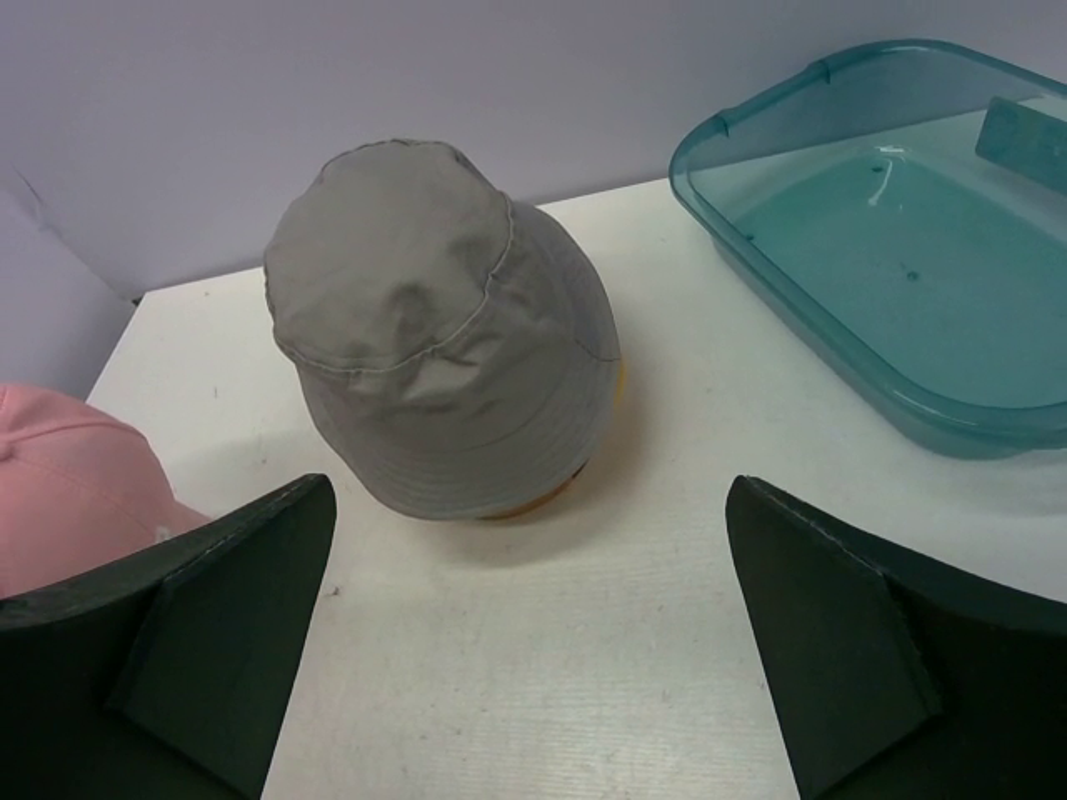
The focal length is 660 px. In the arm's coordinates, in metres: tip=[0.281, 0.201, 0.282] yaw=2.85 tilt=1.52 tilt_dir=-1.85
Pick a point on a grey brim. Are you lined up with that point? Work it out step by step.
Grey brim: pixel (490, 479)
Spot straight below the gripper: (700, 719)
Offset right in the image ≈ -0.091 m
Offset up in the image ≈ 0.123 m
Image right, in the arm's axes = (cos(yaw), sin(yaw)) = (cos(2.85), sin(2.85)) = (-0.958, 0.287)
Image up, in the arm's axes = (-sin(yaw), cos(yaw)) = (-0.287, -0.958)
Move = offset right · image right + offset up · image up = -0.091 · (-0.958, 0.287) + 0.123 · (-0.287, -0.958) = (0.052, -0.144) m
New position = tip + move = (0.281, 0.201) + (0.052, -0.144) = (0.333, 0.057) m
Length of the move = √(0.052² + (-0.144)²) = 0.153 m
Lined up (within 0.02 m)? 0.153 ≥ 0.02, so no
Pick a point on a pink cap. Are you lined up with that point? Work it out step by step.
Pink cap: pixel (87, 499)
Spot straight below the gripper: (700, 719)
Offset right in the image ≈ -0.295 m
Offset up in the image ≈ 0.098 m
Image right, in the arm's axes = (cos(yaw), sin(yaw)) = (cos(2.85), sin(2.85)) = (-0.958, 0.287)
Image up, in the arm's axes = (-sin(yaw), cos(yaw)) = (-0.287, -0.958)
Move = offset right · image right + offset up · image up = -0.295 · (-0.958, 0.287) + 0.098 · (-0.287, -0.958) = (0.254, -0.179) m
New position = tip + move = (0.281, 0.201) + (0.254, -0.179) = (0.535, 0.022) m
Length of the move = √(0.254² + (-0.179)²) = 0.311 m
Lined up (within 0.02 m)? 0.311 ≥ 0.02, so no
